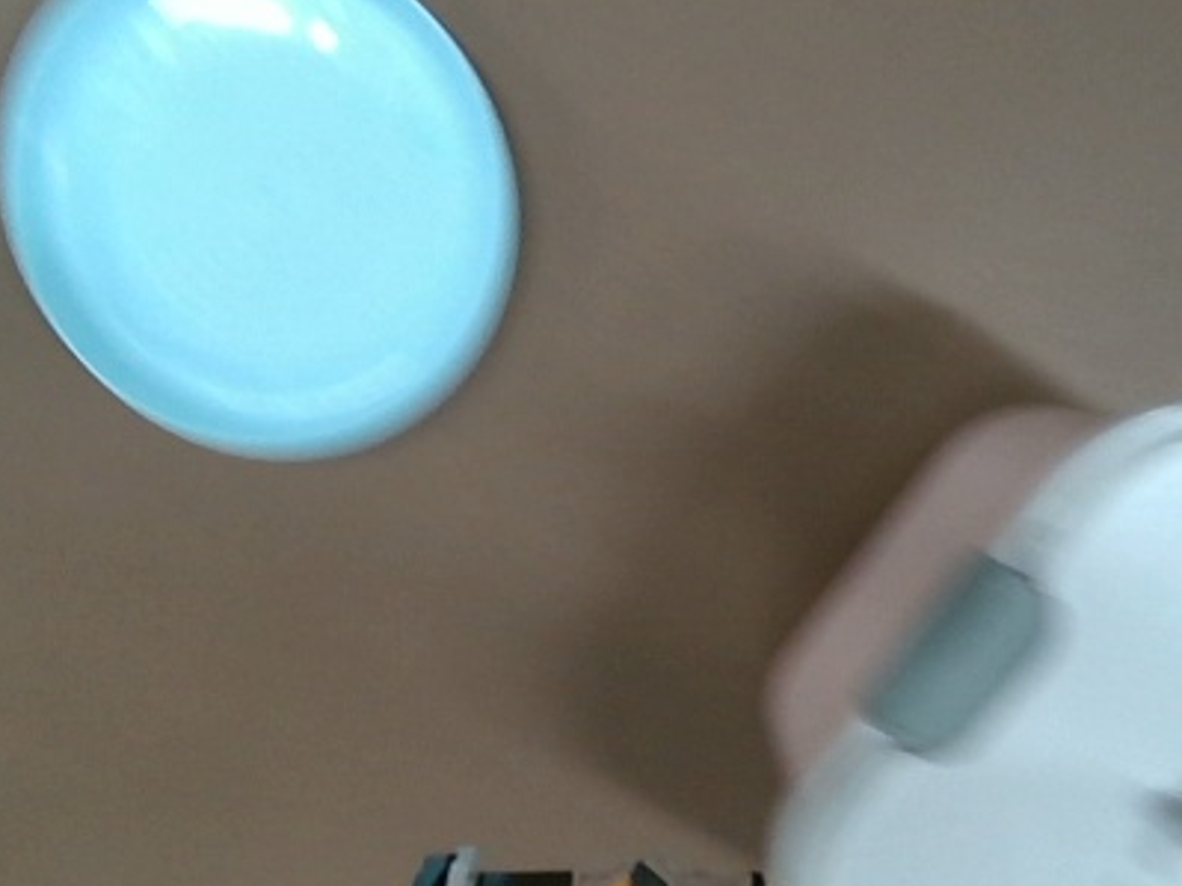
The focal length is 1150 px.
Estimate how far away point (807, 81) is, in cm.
44.0
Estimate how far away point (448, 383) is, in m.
0.47
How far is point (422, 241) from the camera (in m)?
0.45
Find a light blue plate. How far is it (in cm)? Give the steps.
Location: (256, 176)
Edge pixels: (82, 361), (428, 15)
Size in the image = sqrt((428 - 82)^2 + (361 - 15)^2) = 489 px
True size ≈ 18.5 cm
Depth = focal length * true size / size in the image = 1150 * 18.5 / 489 = 43.5 cm
